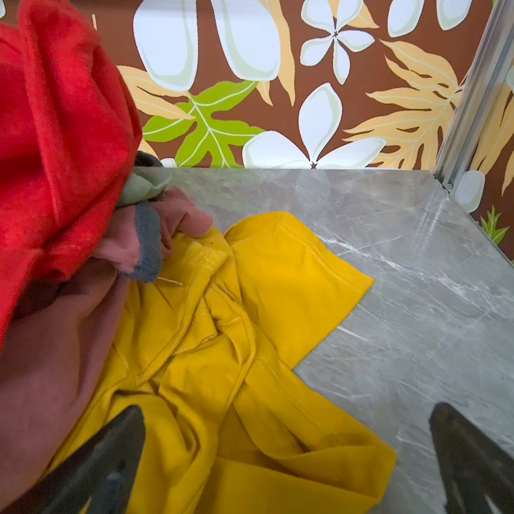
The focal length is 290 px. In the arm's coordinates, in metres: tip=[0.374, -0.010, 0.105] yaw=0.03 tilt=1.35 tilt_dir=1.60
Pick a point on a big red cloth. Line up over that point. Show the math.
Big red cloth: pixel (7, 127)
Going straight down, the gripper lands at: (278, 492)
Gap right in the image ≈ -0.105 m
Gap up in the image ≈ 0.072 m
Image right, in the arm's axes = (cos(yaw), sin(yaw)) = (cos(0.03), sin(0.03)) = (1.000, 0.030)
Image up, in the arm's axes = (-sin(yaw), cos(yaw)) = (-0.030, 1.000)
Move = gap right · image right + gap up · image up = -0.105 · (1.000, 0.030) + 0.072 · (-0.030, 1.000) = (-0.107, 0.069) m
Target = tip + move = (0.374, -0.010) + (-0.107, 0.069) = (0.267, 0.059) m
Length of the move = √((-0.107)² + 0.069²) = 0.127 m
Already lined up (within 0.02 m)? 0.127 ≥ 0.02, so no
